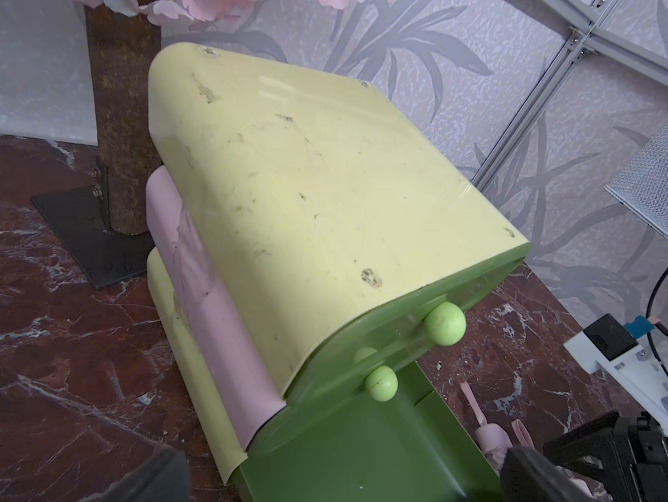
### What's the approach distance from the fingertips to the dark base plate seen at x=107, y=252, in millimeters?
261 millimeters

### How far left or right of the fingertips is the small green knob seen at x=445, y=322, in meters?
0.057 meters right

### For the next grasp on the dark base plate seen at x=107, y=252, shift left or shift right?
Left

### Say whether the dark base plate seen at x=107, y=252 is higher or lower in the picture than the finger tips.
Higher

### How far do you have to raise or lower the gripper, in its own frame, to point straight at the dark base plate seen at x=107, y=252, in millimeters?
49 millimeters down

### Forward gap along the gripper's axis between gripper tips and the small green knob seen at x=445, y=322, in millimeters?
92 millimeters

